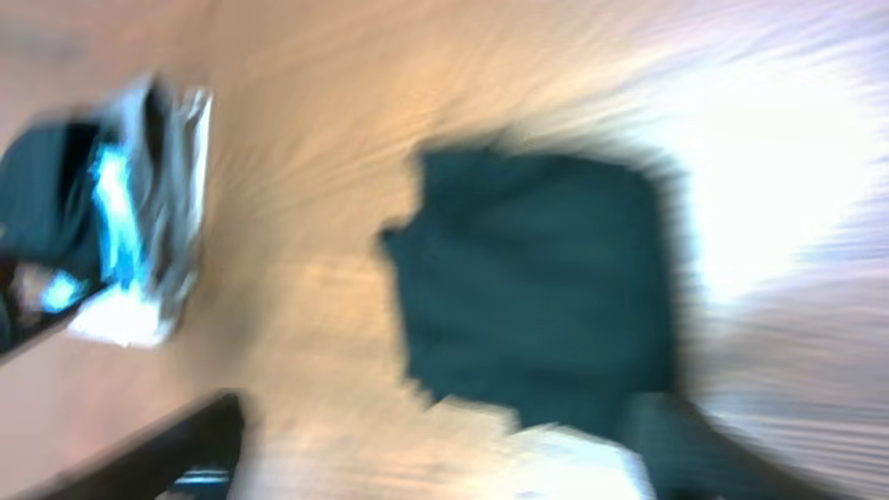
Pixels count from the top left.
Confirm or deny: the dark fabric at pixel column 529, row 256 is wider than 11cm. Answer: yes
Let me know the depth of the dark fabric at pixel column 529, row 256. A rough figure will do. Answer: 28cm
